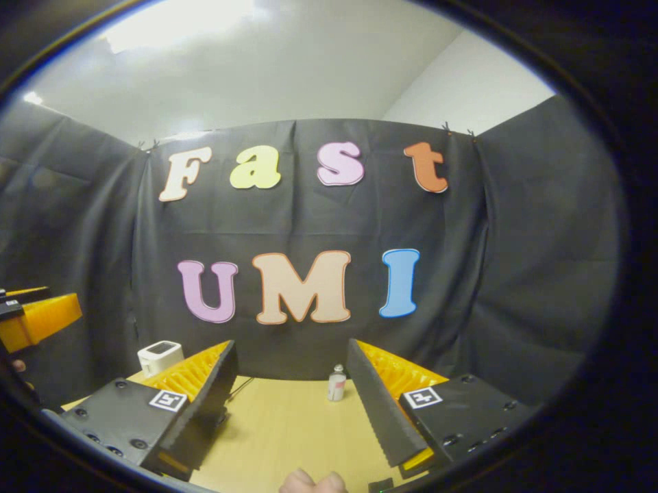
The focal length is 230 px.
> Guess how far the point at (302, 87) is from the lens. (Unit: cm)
About 130.0 centimetres from the camera.
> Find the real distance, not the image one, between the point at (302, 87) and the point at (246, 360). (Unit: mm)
About 2077 millimetres apart.
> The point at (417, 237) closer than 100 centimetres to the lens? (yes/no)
yes
